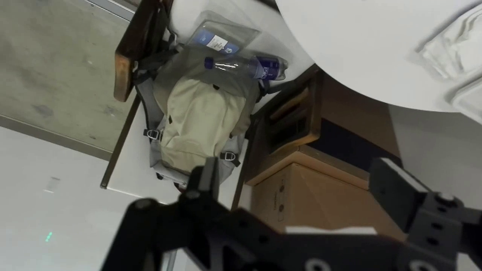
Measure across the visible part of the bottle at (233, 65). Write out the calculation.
True size ≈ 23.1 cm
Opposite edges: (204, 64), (285, 69)
Size in pixels = √((285 - 204)² + (69 - 64)²) = 81 px
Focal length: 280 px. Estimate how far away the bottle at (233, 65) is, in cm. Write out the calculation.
Depth = focal length × true size / size in pixels = 280 × 23.1 / 81 = 79.9 cm
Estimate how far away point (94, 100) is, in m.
2.20
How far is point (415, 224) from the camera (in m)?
0.09
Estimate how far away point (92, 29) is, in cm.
160.7
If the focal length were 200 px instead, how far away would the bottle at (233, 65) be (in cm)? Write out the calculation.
Depth = focal length × true size / size in pixels = 200 × 23.1 / 81 = 57.0 cm
